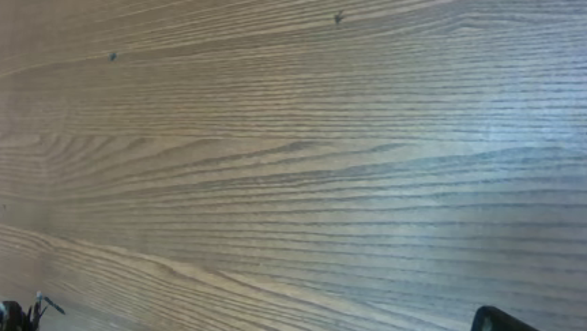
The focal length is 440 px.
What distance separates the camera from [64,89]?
515 millimetres

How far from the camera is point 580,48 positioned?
0.286 meters

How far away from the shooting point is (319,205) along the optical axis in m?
0.360

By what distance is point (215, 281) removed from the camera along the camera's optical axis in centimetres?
40.3

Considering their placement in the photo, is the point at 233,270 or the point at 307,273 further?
the point at 233,270

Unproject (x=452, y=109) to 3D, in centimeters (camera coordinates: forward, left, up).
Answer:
(31.8, -11.0, 3.9)

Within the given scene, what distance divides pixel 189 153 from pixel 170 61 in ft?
0.319

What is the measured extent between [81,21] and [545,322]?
0.538m

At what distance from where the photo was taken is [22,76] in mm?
557

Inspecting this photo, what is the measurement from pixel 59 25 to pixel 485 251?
1.730 feet

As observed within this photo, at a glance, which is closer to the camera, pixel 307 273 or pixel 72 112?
pixel 307 273

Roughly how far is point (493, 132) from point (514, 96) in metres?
0.027

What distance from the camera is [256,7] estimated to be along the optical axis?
0.394m

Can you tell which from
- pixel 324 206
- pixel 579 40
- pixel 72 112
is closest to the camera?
pixel 579 40

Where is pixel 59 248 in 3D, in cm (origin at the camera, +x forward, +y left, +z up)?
(50.9, 28.3, -10.0)

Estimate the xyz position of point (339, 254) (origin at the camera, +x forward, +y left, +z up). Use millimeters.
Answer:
(351, -35, -69)

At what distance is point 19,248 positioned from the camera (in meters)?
0.546

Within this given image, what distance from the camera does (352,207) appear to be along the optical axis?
1.141ft

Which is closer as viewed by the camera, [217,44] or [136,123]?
[217,44]

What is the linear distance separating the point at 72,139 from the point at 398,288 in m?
0.399

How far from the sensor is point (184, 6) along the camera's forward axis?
0.433 metres

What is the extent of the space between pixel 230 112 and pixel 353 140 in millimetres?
121

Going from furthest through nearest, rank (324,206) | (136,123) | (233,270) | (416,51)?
(136,123)
(233,270)
(324,206)
(416,51)
